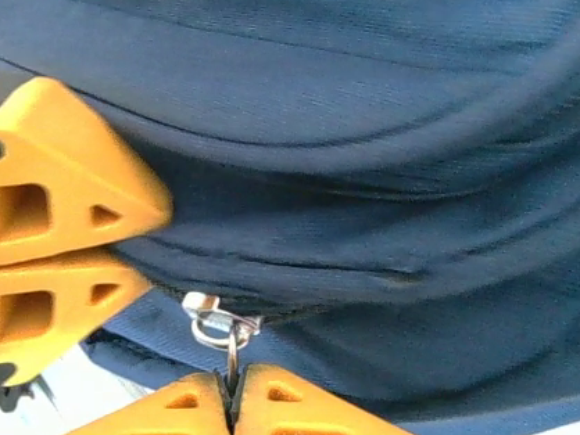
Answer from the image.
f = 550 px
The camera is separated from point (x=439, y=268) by 9.0 cm.
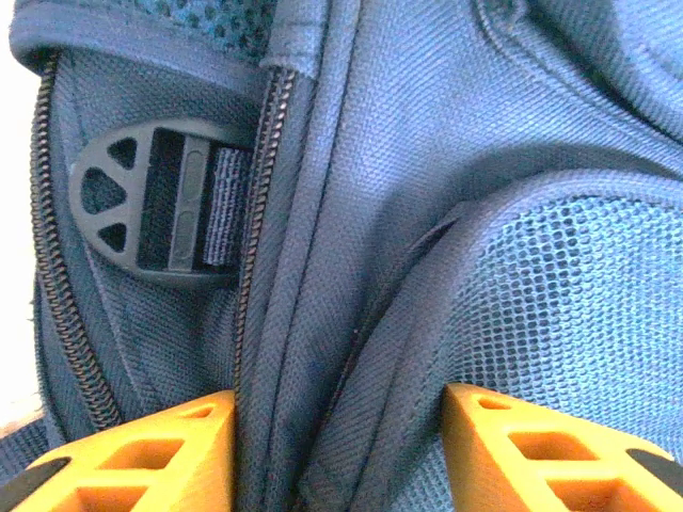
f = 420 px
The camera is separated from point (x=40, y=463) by 6.3 cm.
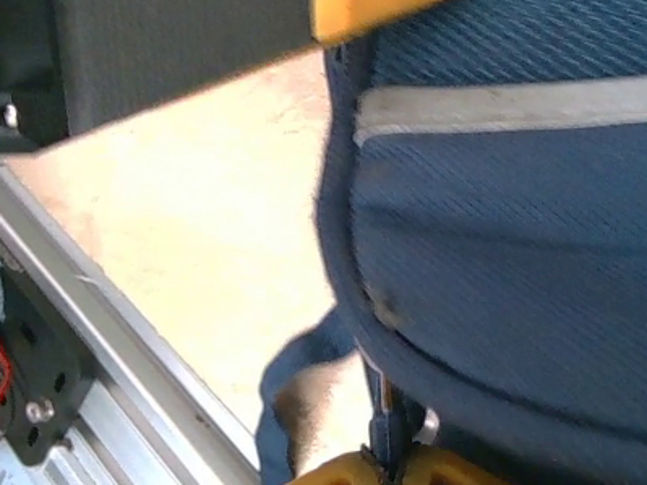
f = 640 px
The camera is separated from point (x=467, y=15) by 9.2 cm.
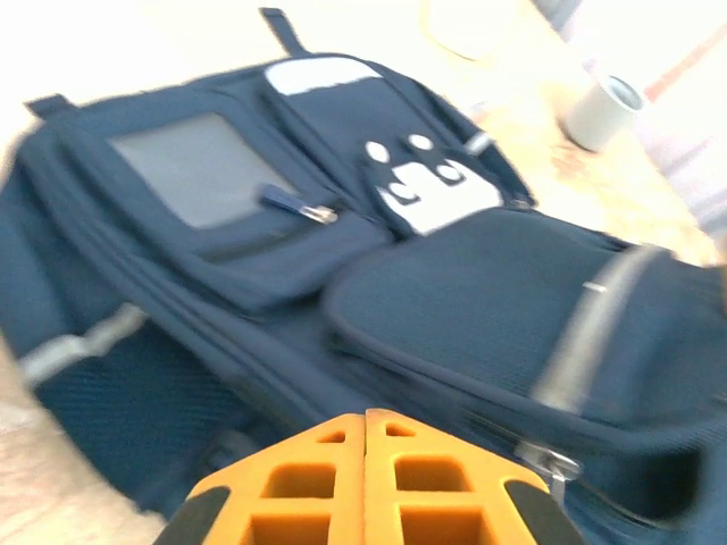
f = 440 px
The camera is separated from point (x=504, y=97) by 55.6 cm.
